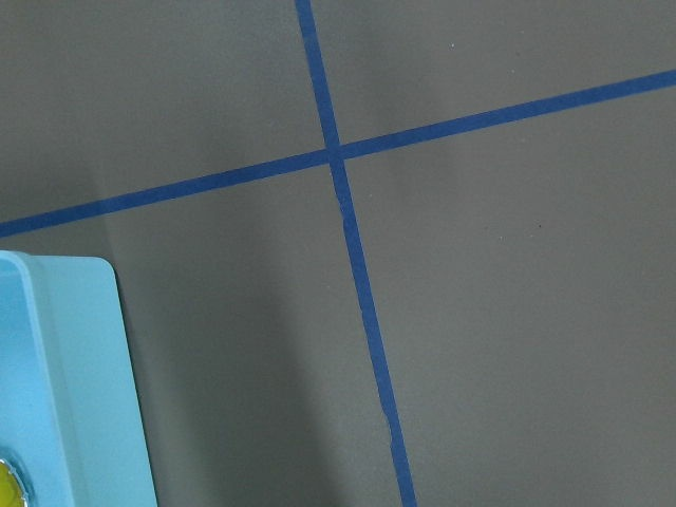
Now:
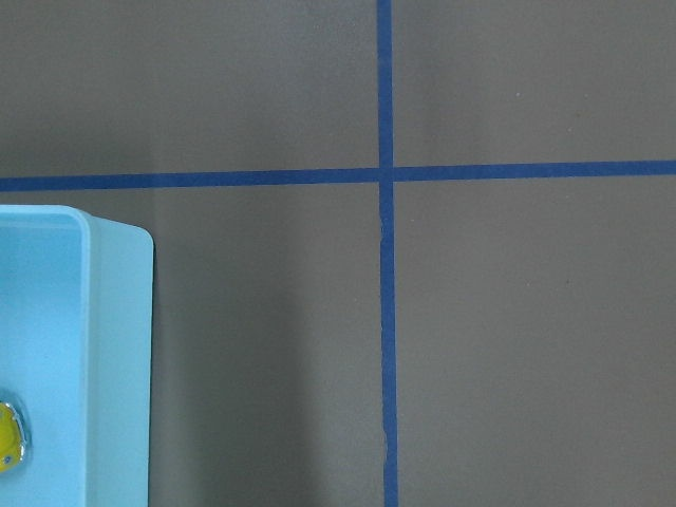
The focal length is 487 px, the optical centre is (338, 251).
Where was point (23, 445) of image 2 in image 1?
[25, 497]
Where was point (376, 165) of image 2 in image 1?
[323, 146]
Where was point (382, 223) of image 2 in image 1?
[341, 204]
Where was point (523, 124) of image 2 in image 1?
[464, 74]
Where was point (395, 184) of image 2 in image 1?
[346, 162]
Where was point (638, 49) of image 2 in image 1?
out of view
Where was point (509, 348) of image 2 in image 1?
[494, 305]
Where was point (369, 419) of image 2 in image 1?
[367, 404]
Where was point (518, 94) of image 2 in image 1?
[452, 45]
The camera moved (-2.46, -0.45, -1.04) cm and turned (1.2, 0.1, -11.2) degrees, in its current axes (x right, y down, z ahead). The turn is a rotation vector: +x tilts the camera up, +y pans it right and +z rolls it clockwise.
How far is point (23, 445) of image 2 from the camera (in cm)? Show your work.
Match in image 1: (25, 497)
Lens distortion: small
Without the rotation = (25, 497) rotated by (-1.2, -0.1, 11.2) degrees = (-22, 444)
Shift in x = -22 - 23 = -45 px
Pixels from centre = -22 - 338 = -360 px
Depth = (focal length · move right - pixels from centre · move ahead) / shift = (487 · (-2.46) - (-360) · (-1.04)) / (-45) = (-1198.02 - 374.4) / (-45) = -1572.42 / (-45) = 34.9 cm
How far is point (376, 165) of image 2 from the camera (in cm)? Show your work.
Match in image 1: (323, 146)
Lens distortion: small
Without the rotation = (323, 146) rotated by (-1.2, -0.1, 11.2) degrees = (342, 156)
Shift in x = 342 - 376 = -34 px
Pixels from centre = 342 - 338 = 4 px
Depth = (focal length · move right - pixels from centre · move ahead) / shift = (487 · (-2.46) - 4 · (-1.04)) / (-34) = (-1198.02 - (-4.16)) / (-34) = -1193.86 / (-34) = 35.1 cm
